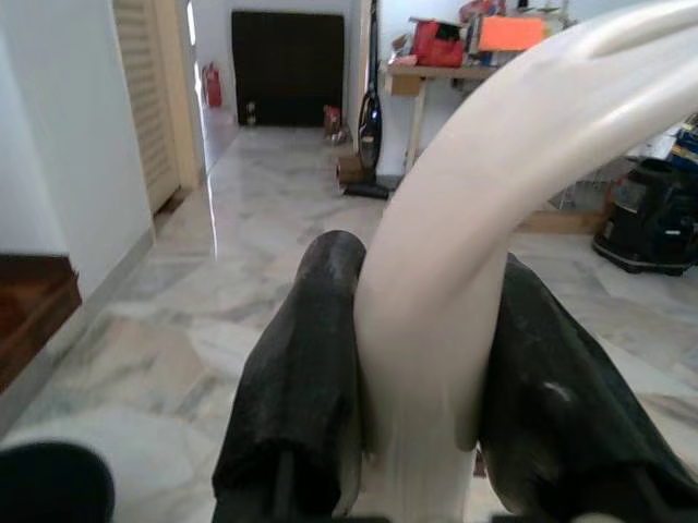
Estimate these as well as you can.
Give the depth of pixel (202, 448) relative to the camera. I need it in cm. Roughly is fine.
about 94 cm
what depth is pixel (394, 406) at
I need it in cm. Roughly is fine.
about 6 cm
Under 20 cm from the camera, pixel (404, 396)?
yes
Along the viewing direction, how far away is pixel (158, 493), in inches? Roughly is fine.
about 34 in
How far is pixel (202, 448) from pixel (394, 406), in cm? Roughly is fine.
about 102 cm
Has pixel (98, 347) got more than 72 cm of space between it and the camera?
yes
